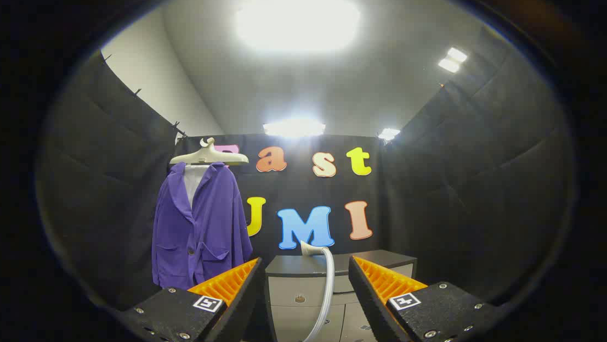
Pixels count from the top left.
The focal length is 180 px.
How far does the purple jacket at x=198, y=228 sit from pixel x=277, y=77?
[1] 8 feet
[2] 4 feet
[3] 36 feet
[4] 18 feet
1

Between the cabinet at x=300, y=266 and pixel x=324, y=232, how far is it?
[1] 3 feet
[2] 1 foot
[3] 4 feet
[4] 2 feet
4

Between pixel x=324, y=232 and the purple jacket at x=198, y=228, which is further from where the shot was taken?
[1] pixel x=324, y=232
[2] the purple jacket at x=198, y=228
1

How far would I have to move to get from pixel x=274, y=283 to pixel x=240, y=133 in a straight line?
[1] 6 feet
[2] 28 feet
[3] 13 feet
3

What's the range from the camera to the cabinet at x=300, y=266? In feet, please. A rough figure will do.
2 feet

